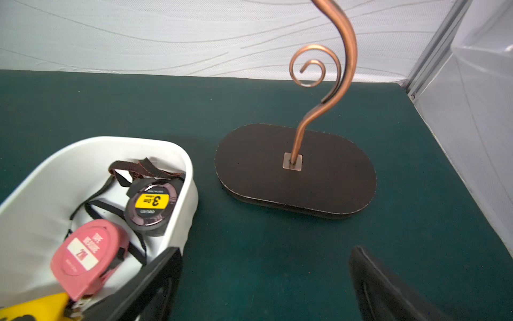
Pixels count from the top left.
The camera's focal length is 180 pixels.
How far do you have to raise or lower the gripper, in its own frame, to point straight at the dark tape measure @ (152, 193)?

4 centimeters down.

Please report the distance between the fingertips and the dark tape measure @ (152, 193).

18 centimeters.

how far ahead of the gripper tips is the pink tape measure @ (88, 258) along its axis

6 centimeters.

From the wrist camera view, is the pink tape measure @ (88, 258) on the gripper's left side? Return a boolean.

True

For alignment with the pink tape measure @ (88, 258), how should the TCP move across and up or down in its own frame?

18 centimeters left; 8 centimeters down.

